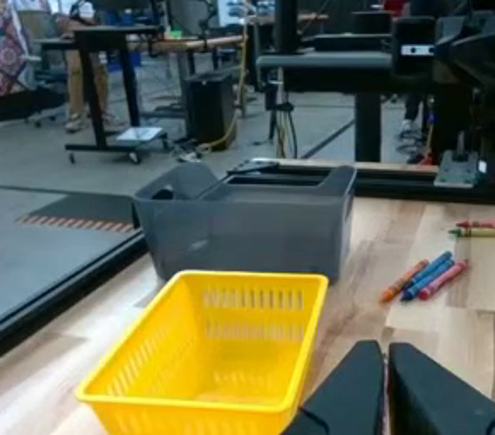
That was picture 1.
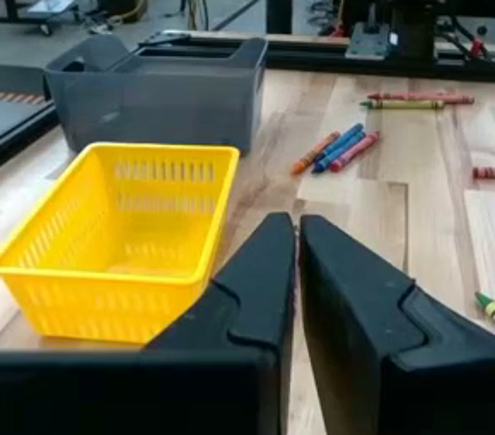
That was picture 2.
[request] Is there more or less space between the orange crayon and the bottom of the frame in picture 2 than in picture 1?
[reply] more
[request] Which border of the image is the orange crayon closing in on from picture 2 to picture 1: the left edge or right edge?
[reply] right edge
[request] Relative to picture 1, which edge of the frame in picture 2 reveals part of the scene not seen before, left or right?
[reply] right
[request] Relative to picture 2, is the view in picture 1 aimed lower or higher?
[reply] higher
